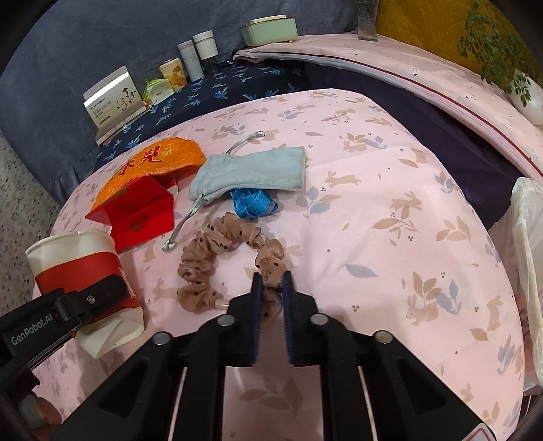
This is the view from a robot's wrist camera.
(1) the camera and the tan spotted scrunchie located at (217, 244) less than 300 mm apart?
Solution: yes
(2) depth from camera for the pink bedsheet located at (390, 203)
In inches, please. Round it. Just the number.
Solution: 6
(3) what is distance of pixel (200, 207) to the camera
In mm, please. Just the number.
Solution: 161
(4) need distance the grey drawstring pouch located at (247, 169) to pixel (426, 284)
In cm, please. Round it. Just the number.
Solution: 16
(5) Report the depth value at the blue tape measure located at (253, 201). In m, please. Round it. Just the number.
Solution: 0.14
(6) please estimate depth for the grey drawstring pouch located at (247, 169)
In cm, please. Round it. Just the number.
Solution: 16
